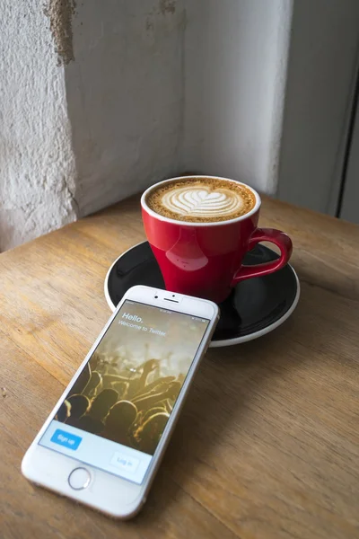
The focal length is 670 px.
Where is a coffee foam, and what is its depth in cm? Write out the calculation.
Pixel: (202, 199)
Edge pixels: (146, 200), (255, 199)
Span in pixels = sqrt((255 - 146)^2 + (200 - 199)^2) = 109 px
True span ≈ 7.7 cm
Depth = focal length * true span / span in pixels = 670 * 7.7 / 109 = 47.3 cm
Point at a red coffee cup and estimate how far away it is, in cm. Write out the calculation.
Pixel: (209, 248)
Edge pixels: (148, 241), (290, 255)
Span in pixels = sqrt((290 - 148)^2 + (255 - 241)^2) = 143 px
True span ≈ 9.5 cm
Depth = focal length * true span / span in pixels = 670 * 9.5 / 143 = 44.5 cm
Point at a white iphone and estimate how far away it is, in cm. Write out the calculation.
Pixel: (124, 402)
Edge pixels: (70, 496), (183, 296)
Span in pixels = sqrt((183 - 70)^2 + (496 - 296)^2) = 230 px
True span ≈ 13.0 cm
Depth = focal length * true span / span in pixels = 670 * 13.0 / 230 = 37.9 cm
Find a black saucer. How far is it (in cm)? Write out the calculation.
Pixel: (236, 310)
Edge pixels: (107, 274), (293, 306)
Span in pixels = sqrt((293 - 107)^2 + (306 - 274)^2) = 189 px
True span ≈ 13.4 cm
Depth = focal length * true span / span in pixels = 670 * 13.4 / 189 = 47.5 cm
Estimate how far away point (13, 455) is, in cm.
37.3
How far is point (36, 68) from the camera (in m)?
0.549
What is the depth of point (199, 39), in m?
0.631
